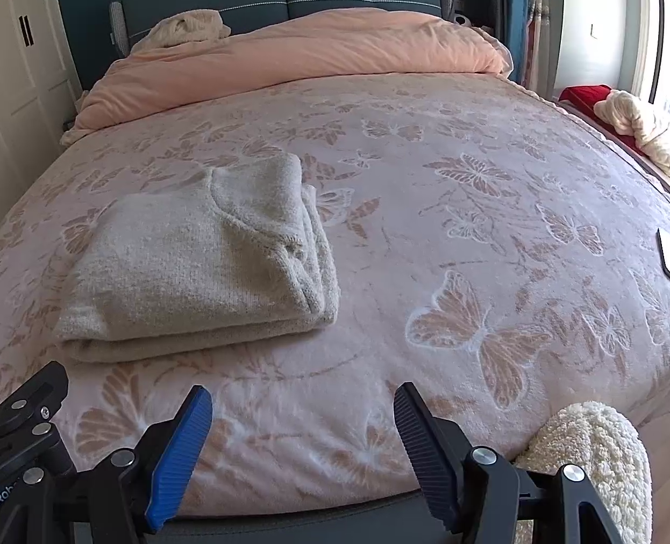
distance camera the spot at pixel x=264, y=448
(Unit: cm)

21

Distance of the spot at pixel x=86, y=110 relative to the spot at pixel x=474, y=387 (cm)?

131

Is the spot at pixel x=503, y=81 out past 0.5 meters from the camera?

Yes.

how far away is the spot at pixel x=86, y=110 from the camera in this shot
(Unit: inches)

32

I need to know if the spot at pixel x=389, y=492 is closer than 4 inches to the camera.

No.

